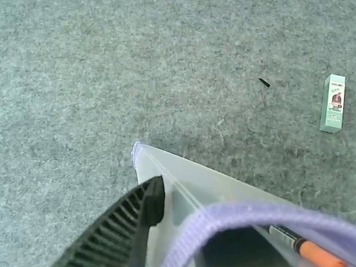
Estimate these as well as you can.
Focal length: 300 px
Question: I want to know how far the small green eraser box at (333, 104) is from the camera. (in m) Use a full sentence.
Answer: The small green eraser box at (333, 104) has a depth from the camera of 0.280 m.

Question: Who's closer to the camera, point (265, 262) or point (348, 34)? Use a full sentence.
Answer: In the comparison between point (265, 262) and point (348, 34), the closer to the camera is point (265, 262).

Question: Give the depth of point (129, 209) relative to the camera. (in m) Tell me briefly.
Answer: Measured from the camera, point (129, 209) is 0.111 m away.

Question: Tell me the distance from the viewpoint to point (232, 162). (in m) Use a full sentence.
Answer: Relative to the camera, point (232, 162) sits at a depth of 0.283 m.

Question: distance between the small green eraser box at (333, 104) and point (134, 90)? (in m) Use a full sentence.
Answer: A string stretched from the small green eraser box at (333, 104) to point (134, 90) would measure 0.184 m.

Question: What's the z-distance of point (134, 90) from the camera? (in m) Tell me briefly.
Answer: Looking through the camera, point (134, 90) is about 0.280 m away.

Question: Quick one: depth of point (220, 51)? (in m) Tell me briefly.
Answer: Measured from the camera, point (220, 51) is 0.286 m away.

